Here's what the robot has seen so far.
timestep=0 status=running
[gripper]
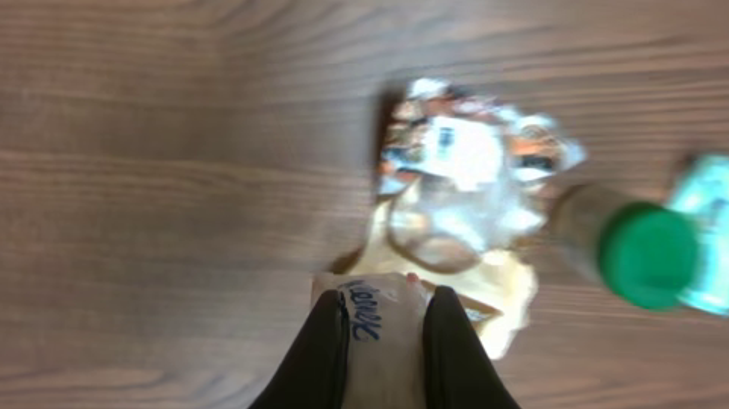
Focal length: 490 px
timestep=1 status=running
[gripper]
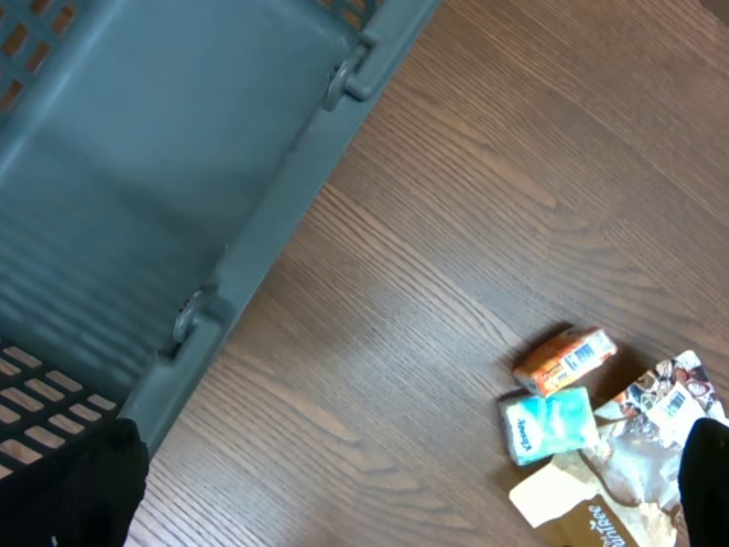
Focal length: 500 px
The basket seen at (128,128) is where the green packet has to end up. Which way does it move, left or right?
Left
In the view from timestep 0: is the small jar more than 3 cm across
Yep
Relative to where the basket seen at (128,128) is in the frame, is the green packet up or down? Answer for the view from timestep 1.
Down
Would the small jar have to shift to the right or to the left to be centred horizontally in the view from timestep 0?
Left
